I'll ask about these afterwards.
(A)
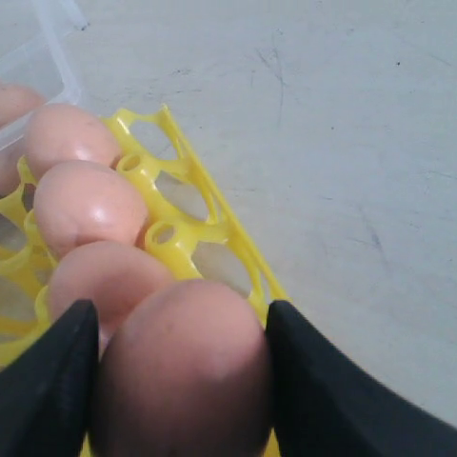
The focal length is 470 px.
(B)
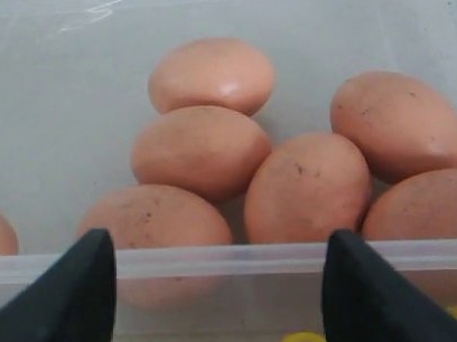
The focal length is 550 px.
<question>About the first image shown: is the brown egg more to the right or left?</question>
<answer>left</answer>
